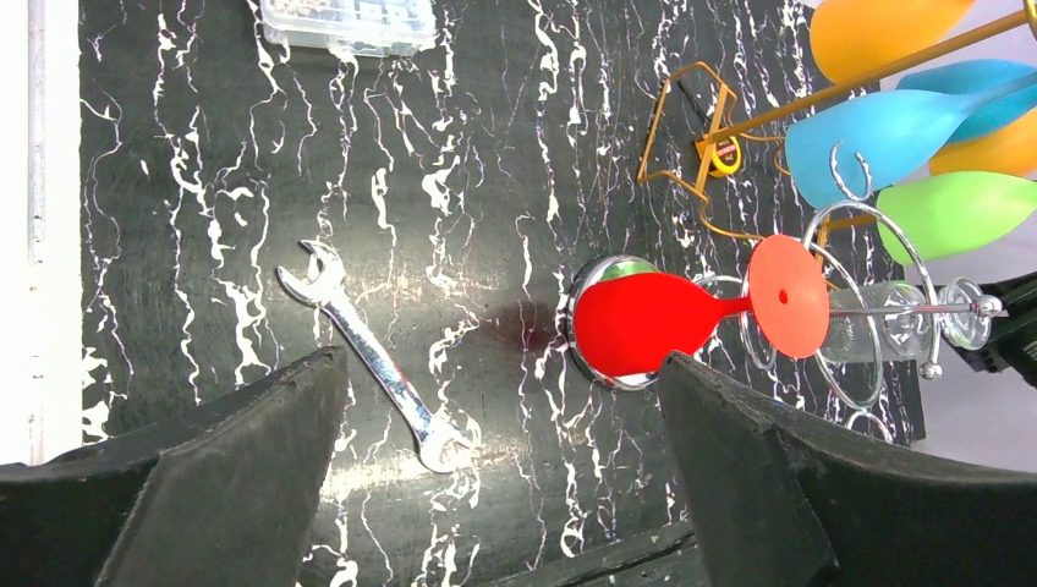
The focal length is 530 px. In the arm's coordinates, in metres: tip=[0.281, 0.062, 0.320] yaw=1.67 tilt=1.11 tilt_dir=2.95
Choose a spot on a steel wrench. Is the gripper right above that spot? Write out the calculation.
Steel wrench: pixel (322, 294)
Going straight down, the gripper lands at: (307, 372)
Offset right in the image ≈ 0.007 m
Offset up in the image ≈ 0.062 m
Image right, in the arm's axes = (cos(yaw), sin(yaw)) = (cos(1.67), sin(1.67)) = (-0.099, 0.995)
Image up, in the arm's axes = (-sin(yaw), cos(yaw)) = (-0.995, -0.099)
Move = offset right × image right + offset up × image up = 0.007 × (-0.099, 0.995) + 0.062 × (-0.995, -0.099) = (-0.062, 0.001) m
New position = tip + move = (0.281, 0.062) + (-0.062, 0.001) = (0.219, 0.063) m
Distance to move = √((-0.062)² + 0.001²) = 0.062 m
Lined up (within 0.02 m)? 0.062 ≥ 0.02, so no
